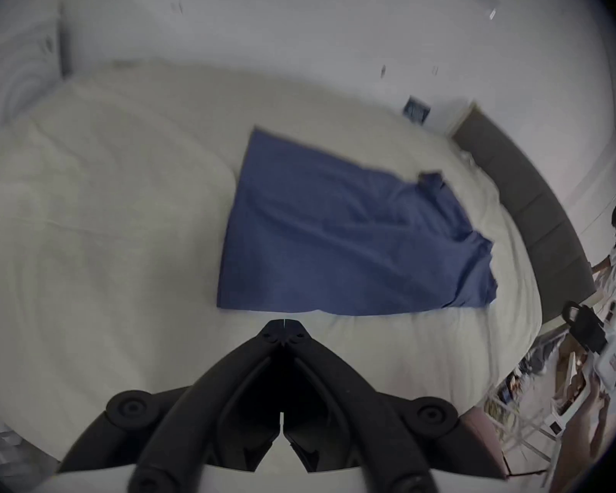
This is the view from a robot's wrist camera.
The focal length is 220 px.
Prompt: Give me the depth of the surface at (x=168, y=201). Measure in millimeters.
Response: 248 mm.

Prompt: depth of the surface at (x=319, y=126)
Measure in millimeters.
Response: 500 mm.

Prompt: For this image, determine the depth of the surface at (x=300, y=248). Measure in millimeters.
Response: 286 mm.

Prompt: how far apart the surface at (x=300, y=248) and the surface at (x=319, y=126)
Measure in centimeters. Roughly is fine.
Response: 38 cm.

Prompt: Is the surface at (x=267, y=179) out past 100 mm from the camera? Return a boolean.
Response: True

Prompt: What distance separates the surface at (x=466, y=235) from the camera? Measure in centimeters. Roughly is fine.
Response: 47 cm.

